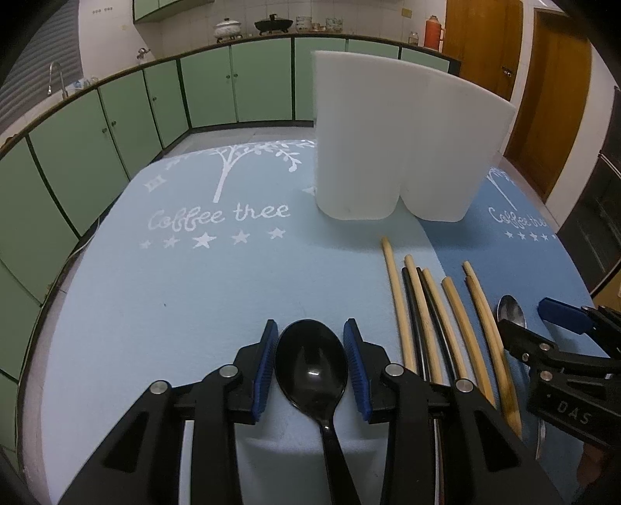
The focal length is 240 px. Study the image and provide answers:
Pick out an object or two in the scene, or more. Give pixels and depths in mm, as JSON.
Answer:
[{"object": "desk", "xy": [193, 303], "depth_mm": 136}, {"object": "black spoon", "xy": [310, 368], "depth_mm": 104}]

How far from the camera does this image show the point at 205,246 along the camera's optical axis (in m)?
0.164

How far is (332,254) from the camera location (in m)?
0.161

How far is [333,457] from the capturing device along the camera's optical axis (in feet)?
0.264

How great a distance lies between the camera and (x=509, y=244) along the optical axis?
0.173 m

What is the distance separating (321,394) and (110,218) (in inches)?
10.54

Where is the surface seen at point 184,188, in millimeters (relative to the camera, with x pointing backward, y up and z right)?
(-212, 79, -130)

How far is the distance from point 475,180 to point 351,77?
129mm

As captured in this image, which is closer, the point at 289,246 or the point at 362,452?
the point at 362,452

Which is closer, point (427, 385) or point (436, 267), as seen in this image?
point (427, 385)

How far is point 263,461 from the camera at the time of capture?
0.083 m

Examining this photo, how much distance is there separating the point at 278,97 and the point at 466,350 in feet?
6.252

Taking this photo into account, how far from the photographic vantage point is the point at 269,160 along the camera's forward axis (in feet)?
0.786

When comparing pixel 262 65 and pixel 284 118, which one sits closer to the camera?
pixel 262 65

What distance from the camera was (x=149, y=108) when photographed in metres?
1.089

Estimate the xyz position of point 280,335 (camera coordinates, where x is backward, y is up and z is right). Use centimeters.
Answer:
(-12.5, -3.9, -1.6)

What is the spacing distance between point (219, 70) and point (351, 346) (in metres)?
2.039

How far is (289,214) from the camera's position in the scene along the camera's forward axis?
0.185 meters
